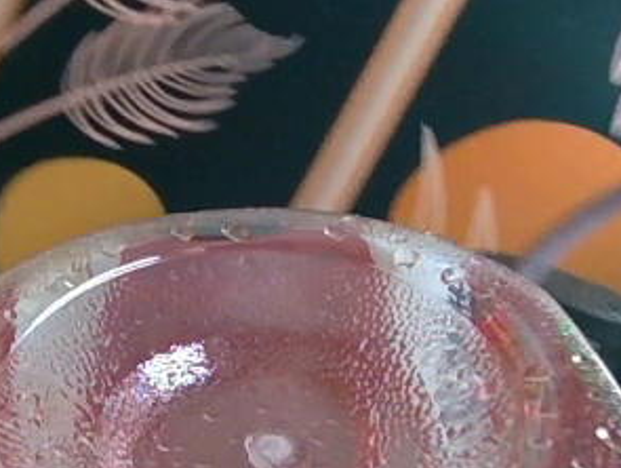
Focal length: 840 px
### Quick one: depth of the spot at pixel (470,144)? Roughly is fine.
70 centimeters

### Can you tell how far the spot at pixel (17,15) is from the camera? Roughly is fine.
74 centimeters

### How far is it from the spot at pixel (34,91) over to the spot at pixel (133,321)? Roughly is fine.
71 centimeters

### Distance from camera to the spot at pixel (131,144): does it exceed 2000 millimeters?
No

